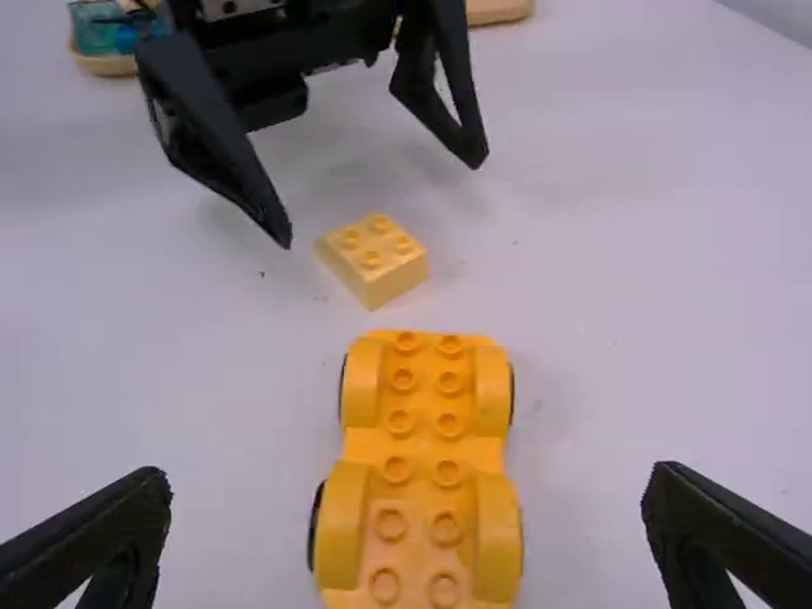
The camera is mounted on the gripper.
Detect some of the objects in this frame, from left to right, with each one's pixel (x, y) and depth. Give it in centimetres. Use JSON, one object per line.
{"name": "yellow toy brick", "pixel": [378, 260], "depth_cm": 21.0}
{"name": "yellow toy car base", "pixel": [418, 509], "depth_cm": 14.5}

